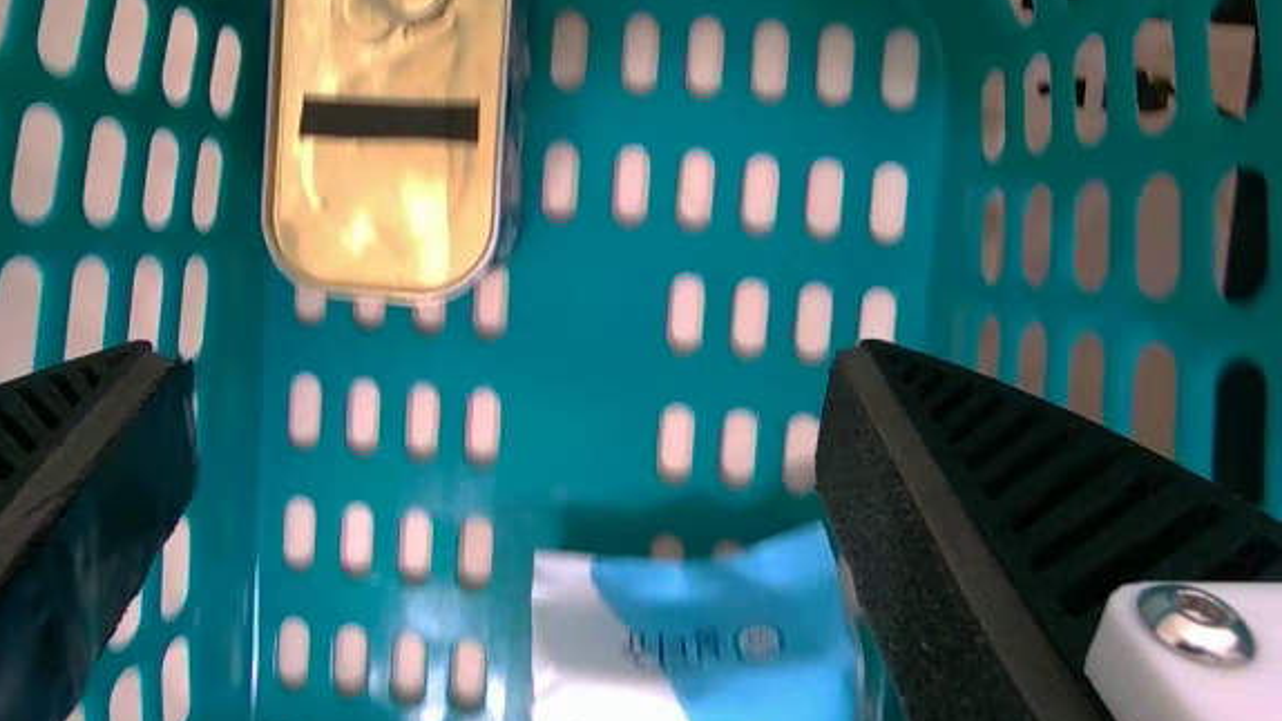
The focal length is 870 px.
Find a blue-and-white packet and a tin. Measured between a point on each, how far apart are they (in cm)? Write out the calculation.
Blue-and-white packet: pixel (702, 693), depth: about 20.6 cm
Tin: pixel (391, 79), depth: about 20.2 cm
Difference across the image: about 16.2 cm
Depth difference = 20.6 - 20.2 = 0.4 cm
Distance = sqrt(difference across the image^2 + depth difference^2) = sqrt(16.2^2 + 0.4^2) = 16.2 cm
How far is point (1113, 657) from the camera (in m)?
0.063
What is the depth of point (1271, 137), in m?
0.135
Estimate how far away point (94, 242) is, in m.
0.189
